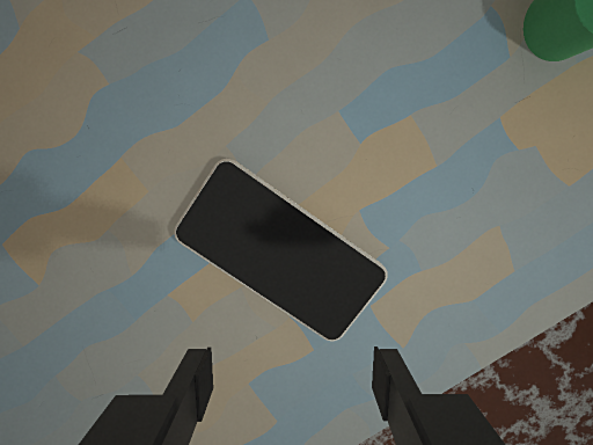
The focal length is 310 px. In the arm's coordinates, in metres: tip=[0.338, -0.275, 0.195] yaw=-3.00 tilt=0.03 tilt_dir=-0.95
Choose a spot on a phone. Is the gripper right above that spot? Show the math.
Phone: at (279, 250)
Spot straight below the gripper: (295, 269)
Error right in the picture: about -0.011 m
Error up in the picture: about 0.014 m
Picture right, in the arm's axes = (cos(yaw), sin(yaw)) = (cos(-3.00), sin(-3.00)) = (-0.990, -0.141)
Picture up, in the arm's axes = (-sin(yaw), cos(yaw)) = (0.141, -0.990)
Move = error right * picture right + error up * picture up = -0.011 * (-0.990, -0.141) + 0.014 * (0.141, -0.990) = (0.013, -0.012) m
Target = tip + move = (0.338, -0.275) + (0.013, -0.012) = (0.351, -0.287) m
Distance to move = sqrt(0.013^2 + (-0.012)^2) = 0.018 m
Lined up (within 0.02 m)? 0.018 < 0.02, so yes
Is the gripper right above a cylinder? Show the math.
Cylinder: at (558, 28)
Spot straight below the gripper: (295, 269)
Error right in the picture: about 0.149 m
Error up in the picture: about 0.150 m
Picture right, in the arm's axes = (cos(yaw), sin(yaw)) = (cos(-3.00), sin(-3.00)) = (-0.990, -0.141)
Picture up, in the arm's axes = (-sin(yaw), cos(yaw)) = (0.141, -0.990)
Move = error right * picture right + error up * picture up = 0.149 * (-0.990, -0.141) + 0.150 * (0.141, -0.990) = (-0.126, -0.170) m
Target = tip + move = (0.338, -0.275) + (-0.126, -0.170) = (0.212, -0.445) m
Distance to move = sqrt((-0.126)^2 + (-0.170)^2) = 0.212 m
Lined up (within 0.02 m)? 0.212 >= 0.02, so no
